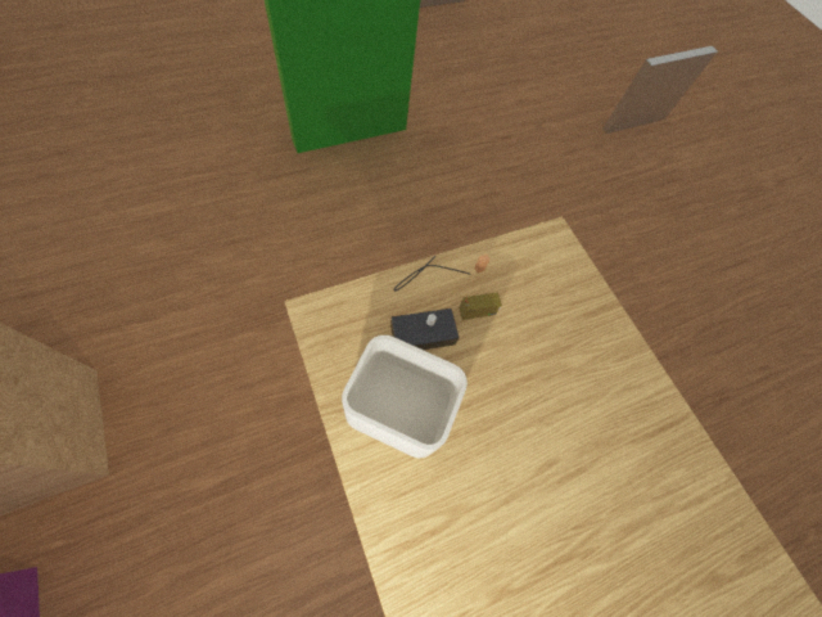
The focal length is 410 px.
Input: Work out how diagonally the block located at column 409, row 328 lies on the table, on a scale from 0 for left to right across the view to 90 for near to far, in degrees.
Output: 12°
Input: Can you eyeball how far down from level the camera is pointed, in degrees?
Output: 64°
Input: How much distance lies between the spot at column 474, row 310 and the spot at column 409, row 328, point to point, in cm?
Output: 14.9 cm
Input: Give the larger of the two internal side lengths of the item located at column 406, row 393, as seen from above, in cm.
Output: 17.6 cm
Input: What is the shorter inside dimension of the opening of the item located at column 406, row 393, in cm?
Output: 14.2 cm
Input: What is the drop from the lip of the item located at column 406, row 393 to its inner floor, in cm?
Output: 12.2 cm
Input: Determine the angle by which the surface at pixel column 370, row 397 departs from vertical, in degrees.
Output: 90°
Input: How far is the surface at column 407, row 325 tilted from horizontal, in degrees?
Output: 0°
